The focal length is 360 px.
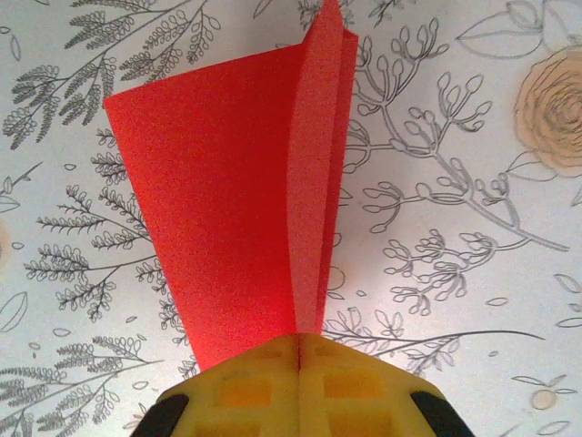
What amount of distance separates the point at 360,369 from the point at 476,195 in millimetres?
79

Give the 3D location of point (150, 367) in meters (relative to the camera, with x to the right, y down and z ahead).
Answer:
(-0.056, 0.058, 0.137)

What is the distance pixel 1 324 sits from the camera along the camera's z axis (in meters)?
0.138

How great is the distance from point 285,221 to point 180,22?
76 millimetres

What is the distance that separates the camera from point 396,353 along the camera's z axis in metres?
0.130

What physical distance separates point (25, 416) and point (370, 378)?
0.153 metres

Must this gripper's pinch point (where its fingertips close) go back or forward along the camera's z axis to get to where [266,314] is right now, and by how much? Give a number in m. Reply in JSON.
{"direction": "forward", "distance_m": 0.018}

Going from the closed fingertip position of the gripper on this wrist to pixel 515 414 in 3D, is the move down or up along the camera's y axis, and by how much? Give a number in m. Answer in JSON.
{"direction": "down", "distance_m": 0.038}

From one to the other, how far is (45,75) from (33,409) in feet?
0.429

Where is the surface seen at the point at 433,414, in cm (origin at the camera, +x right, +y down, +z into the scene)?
(2.2, 3.1, 5.6)

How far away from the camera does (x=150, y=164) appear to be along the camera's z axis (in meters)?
0.103

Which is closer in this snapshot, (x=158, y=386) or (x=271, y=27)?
(x=271, y=27)

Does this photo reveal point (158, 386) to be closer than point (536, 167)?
No

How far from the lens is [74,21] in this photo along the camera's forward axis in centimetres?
12.0

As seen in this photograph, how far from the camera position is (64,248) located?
13.2 centimetres

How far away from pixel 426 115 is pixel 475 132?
0.057 feet

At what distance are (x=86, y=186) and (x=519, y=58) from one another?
154 mm

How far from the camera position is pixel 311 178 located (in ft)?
0.309

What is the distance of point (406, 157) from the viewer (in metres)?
0.120

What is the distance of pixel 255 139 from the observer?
10.2 centimetres

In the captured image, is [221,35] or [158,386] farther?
[158,386]

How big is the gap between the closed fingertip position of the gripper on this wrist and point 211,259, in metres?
0.038

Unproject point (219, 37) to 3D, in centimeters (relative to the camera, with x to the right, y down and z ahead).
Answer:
(-2.5, -6.0, 11.8)

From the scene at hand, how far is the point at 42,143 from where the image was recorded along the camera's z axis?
12.7 centimetres

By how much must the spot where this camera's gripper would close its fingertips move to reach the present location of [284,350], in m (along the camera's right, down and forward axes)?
(-0.003, -0.005, -0.012)
